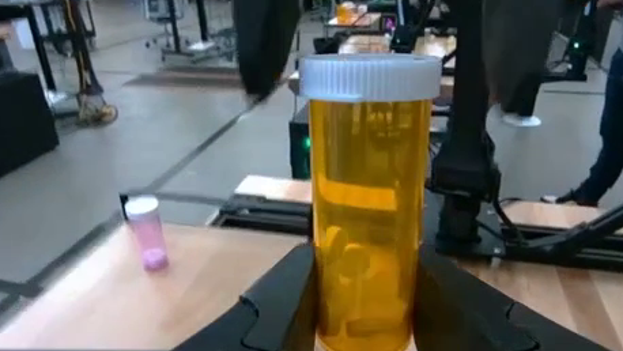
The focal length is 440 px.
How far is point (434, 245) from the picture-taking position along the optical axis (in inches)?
24.68

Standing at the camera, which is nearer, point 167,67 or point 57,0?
point 57,0

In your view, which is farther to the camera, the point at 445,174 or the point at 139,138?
the point at 139,138

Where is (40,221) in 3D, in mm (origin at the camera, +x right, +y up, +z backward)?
(-1439, -244, -2377)

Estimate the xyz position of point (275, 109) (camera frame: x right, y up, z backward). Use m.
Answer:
(-0.311, 0.577, -3.916)

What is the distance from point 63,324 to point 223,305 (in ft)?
0.398

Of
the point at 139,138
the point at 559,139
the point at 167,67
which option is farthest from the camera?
the point at 167,67

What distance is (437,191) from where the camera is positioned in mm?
616

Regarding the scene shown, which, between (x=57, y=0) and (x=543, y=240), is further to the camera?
(x=57, y=0)

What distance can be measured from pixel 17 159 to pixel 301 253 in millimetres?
3428

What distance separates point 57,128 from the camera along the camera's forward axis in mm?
3644

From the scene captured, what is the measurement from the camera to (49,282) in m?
1.918

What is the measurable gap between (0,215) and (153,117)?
1.591 meters

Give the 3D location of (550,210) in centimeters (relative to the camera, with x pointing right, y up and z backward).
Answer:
(40.0, -5.8, -71.7)

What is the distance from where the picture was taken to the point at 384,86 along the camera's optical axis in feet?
0.253

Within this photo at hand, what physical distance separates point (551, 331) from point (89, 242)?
241.2 cm

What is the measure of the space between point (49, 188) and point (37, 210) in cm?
25.1

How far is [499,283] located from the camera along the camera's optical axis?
0.574 m

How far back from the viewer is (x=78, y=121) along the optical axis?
12.343 ft

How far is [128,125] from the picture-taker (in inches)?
143.84

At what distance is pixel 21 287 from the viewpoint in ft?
6.197

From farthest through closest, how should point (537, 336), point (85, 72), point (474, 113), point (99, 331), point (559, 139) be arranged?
point (85, 72) > point (559, 139) > point (474, 113) > point (99, 331) > point (537, 336)

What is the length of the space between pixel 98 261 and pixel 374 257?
1.287 ft
